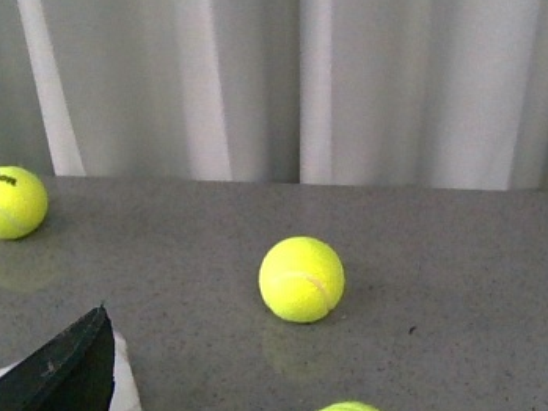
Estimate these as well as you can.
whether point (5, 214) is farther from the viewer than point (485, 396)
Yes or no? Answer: Yes.
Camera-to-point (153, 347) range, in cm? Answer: 48.7 cm.
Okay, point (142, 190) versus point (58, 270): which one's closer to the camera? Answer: Point (58, 270).
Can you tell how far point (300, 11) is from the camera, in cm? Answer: 59.9 cm.
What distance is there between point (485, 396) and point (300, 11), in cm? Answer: 38.2 cm.
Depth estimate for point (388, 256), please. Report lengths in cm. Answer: 57.8 cm.
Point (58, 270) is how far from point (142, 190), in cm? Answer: 15.4 cm.
